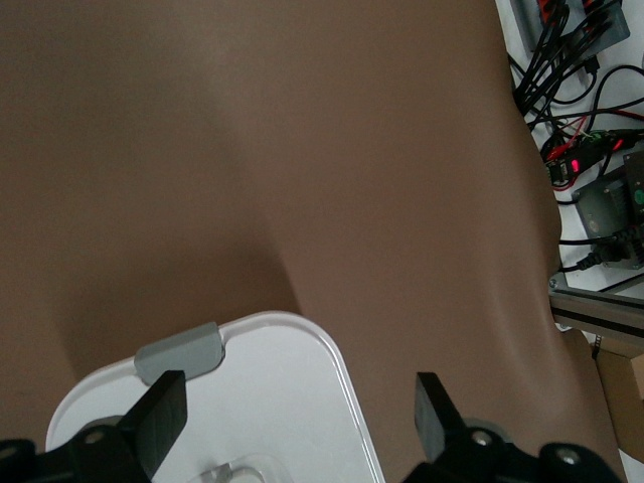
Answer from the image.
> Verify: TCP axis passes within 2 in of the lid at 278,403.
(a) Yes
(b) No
b
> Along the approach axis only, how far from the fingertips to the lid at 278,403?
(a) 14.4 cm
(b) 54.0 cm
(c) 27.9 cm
a
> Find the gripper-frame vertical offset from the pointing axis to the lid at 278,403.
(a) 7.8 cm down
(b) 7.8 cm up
a
